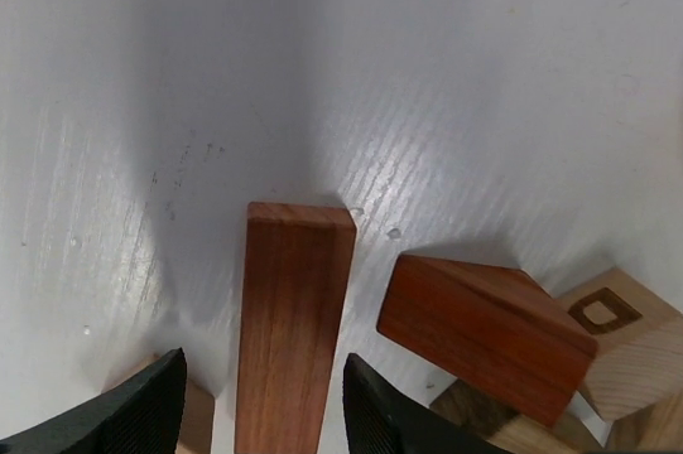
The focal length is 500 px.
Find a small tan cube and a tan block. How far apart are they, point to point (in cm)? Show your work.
Small tan cube: at (638, 371), depth ≈ 14.3 cm
Tan block: at (469, 409), depth ≈ 16.8 cm
Difference across the image ≈ 4.4 cm
Depth difference = 16.8 - 14.3 = 2.5 cm
Distance = √(difference across the image² + depth difference²) = √(4.4² + 2.5²) = 5.1 cm
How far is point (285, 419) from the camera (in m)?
0.162
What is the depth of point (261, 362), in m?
0.149
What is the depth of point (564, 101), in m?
0.130
